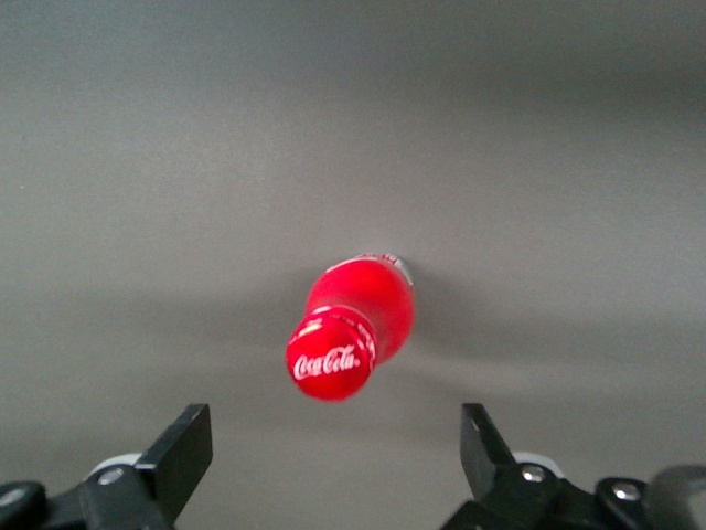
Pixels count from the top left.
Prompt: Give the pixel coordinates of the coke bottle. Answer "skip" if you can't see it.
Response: (355, 326)

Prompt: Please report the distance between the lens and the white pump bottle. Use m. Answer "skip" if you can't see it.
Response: skip

